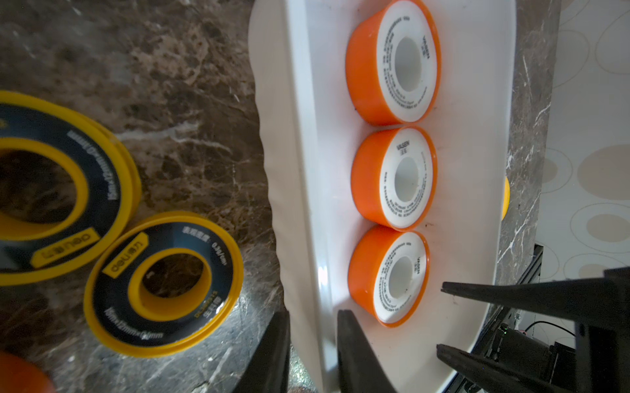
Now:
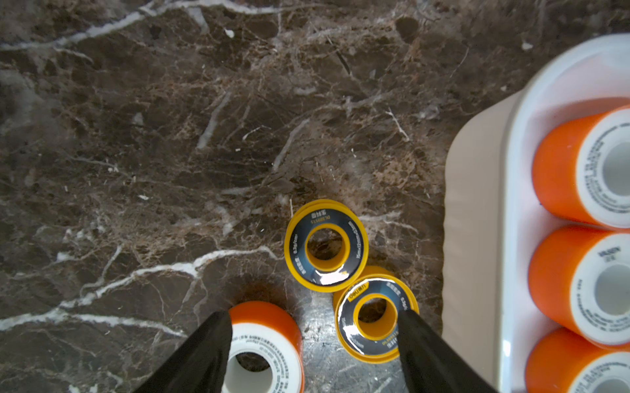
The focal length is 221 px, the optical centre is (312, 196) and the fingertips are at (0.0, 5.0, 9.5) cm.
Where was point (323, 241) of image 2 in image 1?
[41, 186]
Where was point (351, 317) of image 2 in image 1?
[125, 301]
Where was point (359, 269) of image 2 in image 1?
[120, 217]
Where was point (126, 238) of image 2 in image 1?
out of view
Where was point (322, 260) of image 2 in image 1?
[48, 223]
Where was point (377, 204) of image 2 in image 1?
[154, 111]
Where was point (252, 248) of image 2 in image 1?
out of view
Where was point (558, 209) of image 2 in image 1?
[368, 112]
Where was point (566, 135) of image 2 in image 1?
[366, 24]
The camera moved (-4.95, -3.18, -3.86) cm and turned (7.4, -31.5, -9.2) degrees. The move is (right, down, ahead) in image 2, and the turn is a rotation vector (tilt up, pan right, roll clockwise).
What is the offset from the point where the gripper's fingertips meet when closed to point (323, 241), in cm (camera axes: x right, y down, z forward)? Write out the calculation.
In image 1: (41, 186)
Lens distortion: small
Without the rotation = (41, 186) rotated by (-7.4, 31.5, 9.2) degrees = (236, 193)
Disparity in x = 236 - 323 = -87 px
Pixels from centre = 236 - 312 = -76 px
Depth = (focal length * move right - pixels from centre * move ahead) / disparity = (221 * (-4.95) - (-76) * (-3.86)) / (-87) = (-1093.95 - 293.36) / (-87) = -1387.31 / (-87) = 15.9 cm
Right of the camera: about 0.8 cm
Down from the camera: about 3.0 cm
From the fingertips = (right, down, depth) - fingertips = (0.8, 3.0, 15.9) - (0.0, 5.0, 9.5) = (0.8, -2.0, 6.4) cm
Is that point where the fingertips would close? no
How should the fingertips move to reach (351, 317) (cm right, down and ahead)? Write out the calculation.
In image 1: (125, 301)
Lens distortion: small
Without the rotation = (125, 301) rotated by (-7.4, 31.5, 9.2) degrees = (261, 290)
Disparity in x = 261 - 351 = -90 px
Pixels from centre = 261 - 312 = -51 px
Depth = (focal length * move right - pixels from centre * move ahead) / disparity = (221 * (-4.95) - (-51) * (-3.86)) / (-90) = (-1093.95 - 196.86) / (-90) = -1290.81 / (-90) = 14.3 cm
Right of the camera: about 2.5 cm
Down from the camera: about 7.4 cm
From the fingertips = (right, down, depth) - fingertips = (2.5, 7.4, 14.3) - (0.0, 5.0, 9.5) = (2.5, 2.4, 4.8) cm
Is that point where the fingertips would close? no
